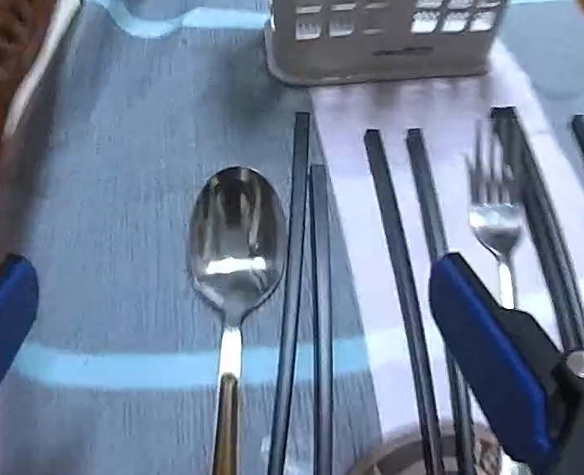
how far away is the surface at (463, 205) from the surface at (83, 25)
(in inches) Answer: 8.9
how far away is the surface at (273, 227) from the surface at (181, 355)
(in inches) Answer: 2.6
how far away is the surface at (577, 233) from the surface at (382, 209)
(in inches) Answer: 3.9
